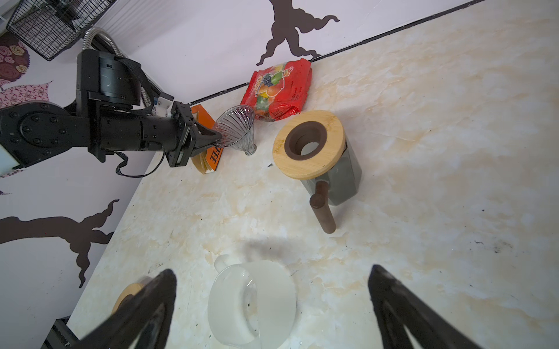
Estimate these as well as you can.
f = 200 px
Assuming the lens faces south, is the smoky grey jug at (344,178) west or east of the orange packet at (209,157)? west
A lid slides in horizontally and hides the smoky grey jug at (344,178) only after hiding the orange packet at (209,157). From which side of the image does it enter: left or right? left
